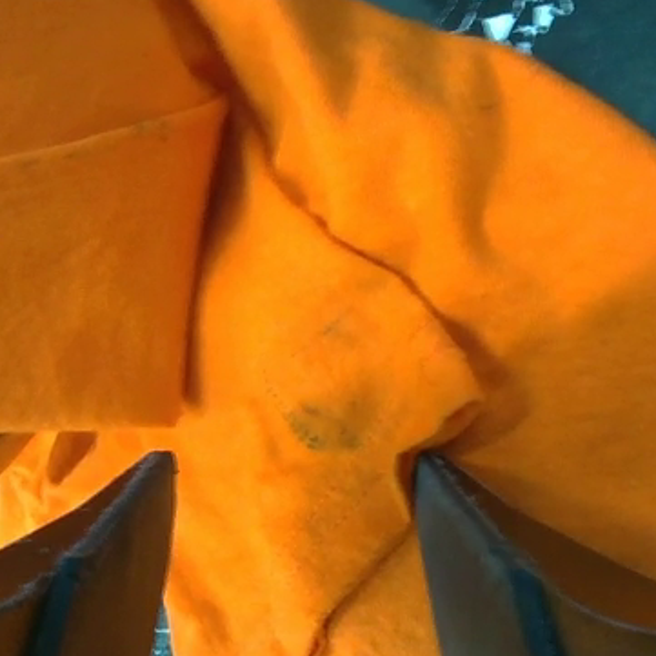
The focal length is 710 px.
Can you confirm the orange cloth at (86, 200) lies to the right of the end effector? Answer yes or no.
No
What's the remaining forward stroke to the orange cloth in m? Digits only.
0.040
